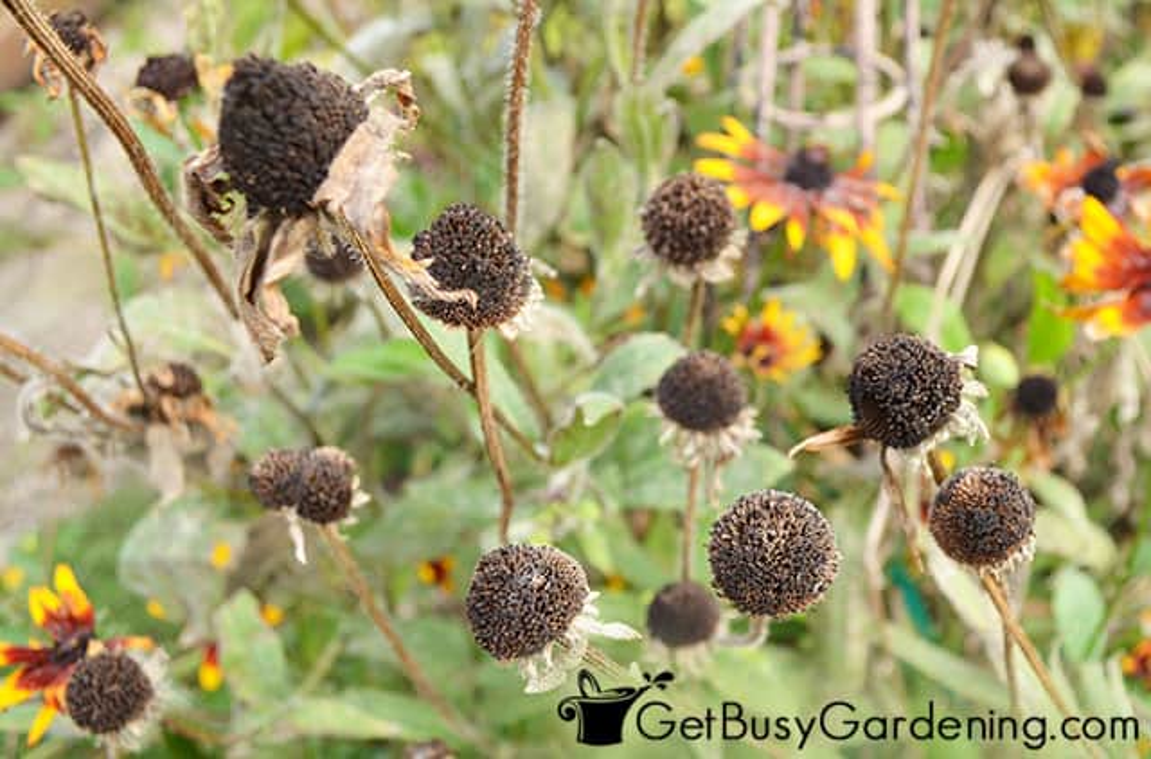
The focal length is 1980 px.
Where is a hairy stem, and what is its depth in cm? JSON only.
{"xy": [105, 234], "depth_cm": 35.8}
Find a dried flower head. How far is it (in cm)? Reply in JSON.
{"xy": [535, 612], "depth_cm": 29.3}
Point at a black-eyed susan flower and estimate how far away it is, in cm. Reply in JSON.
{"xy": [801, 195], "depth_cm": 40.8}
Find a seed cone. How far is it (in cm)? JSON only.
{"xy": [285, 130], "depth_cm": 25.7}
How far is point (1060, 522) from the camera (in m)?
0.418
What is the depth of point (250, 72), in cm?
25.9
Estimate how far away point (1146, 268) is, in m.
0.379
